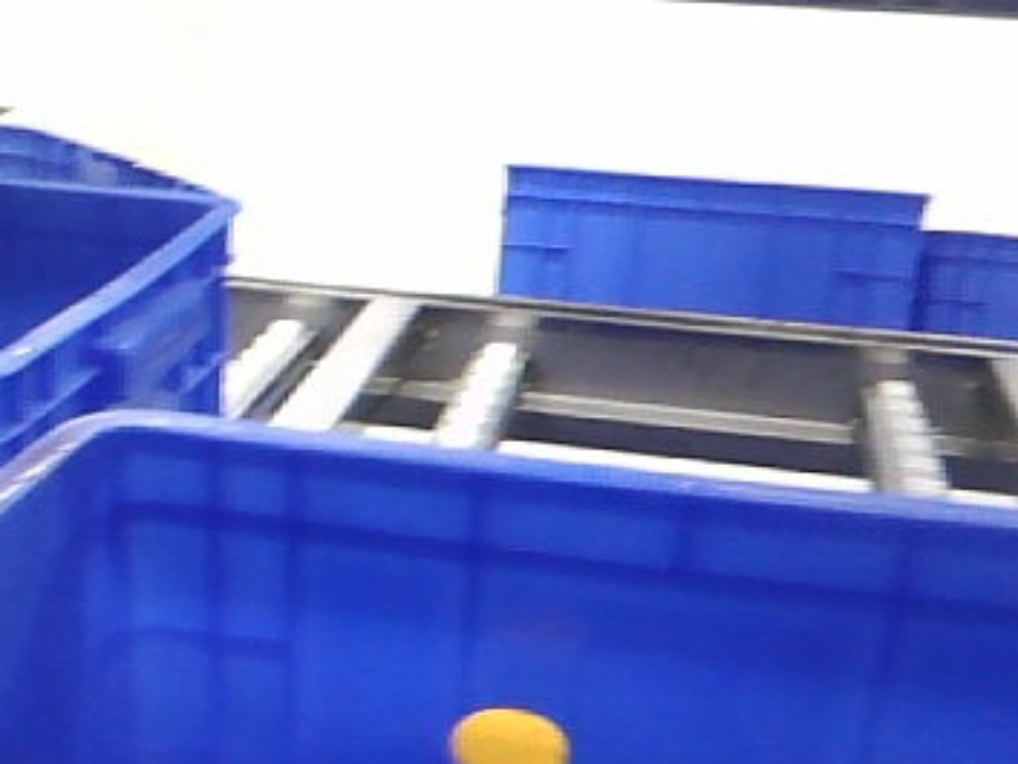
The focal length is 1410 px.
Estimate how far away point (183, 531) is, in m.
0.477
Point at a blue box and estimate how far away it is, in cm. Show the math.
Position in the image: (592, 237)
Edges: (506, 231), (917, 262)
Apparent span = √((917 - 506)² + (262 - 231)²) = 412 px
True span ≈ 35.0 cm
Depth = focal length × true span / apparent span = 1410 × 35.0 / 412 = 119.8 cm
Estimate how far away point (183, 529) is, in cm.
47.6
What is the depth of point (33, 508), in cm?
42.1
